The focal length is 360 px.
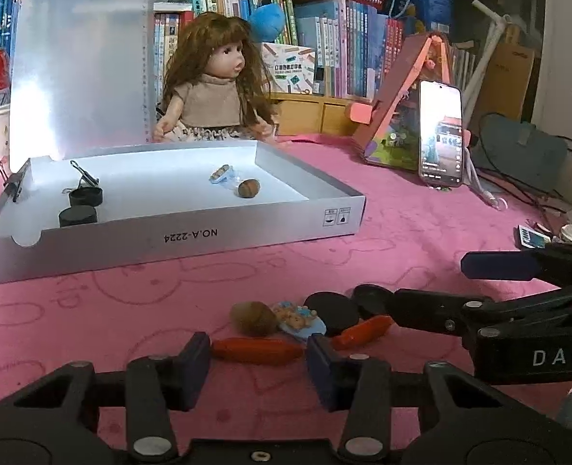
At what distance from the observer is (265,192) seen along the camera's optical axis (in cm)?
38.8

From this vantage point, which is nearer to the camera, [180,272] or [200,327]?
[200,327]

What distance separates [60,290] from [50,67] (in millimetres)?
402

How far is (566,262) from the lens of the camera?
0.168 meters

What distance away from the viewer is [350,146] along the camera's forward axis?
27.73 inches

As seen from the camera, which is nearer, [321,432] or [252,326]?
[321,432]

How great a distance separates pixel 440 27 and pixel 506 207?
22.39 inches

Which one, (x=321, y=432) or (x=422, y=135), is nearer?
(x=321, y=432)

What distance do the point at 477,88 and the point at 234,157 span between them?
68.3 centimetres

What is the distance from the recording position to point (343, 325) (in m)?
0.193

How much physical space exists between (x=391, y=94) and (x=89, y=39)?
0.490 meters

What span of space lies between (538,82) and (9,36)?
106.9cm

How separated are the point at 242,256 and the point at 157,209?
0.112 m

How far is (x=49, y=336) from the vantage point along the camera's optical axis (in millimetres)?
157

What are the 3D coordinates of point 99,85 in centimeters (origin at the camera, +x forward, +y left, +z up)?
(45.1, 27.0, 22.2)

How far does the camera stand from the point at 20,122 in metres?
0.382

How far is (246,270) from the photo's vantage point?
24.4cm

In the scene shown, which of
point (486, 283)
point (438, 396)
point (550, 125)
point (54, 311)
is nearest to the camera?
point (438, 396)

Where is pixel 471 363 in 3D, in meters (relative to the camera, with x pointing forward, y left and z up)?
(0.184, -0.112, -0.075)

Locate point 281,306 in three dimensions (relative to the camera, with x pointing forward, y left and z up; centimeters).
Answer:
(19.1, 0.2, -4.0)

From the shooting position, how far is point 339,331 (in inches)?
7.47

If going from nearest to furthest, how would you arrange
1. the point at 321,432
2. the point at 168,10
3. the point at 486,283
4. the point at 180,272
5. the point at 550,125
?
the point at 321,432, the point at 180,272, the point at 486,283, the point at 168,10, the point at 550,125

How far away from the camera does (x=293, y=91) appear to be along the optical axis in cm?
67.0
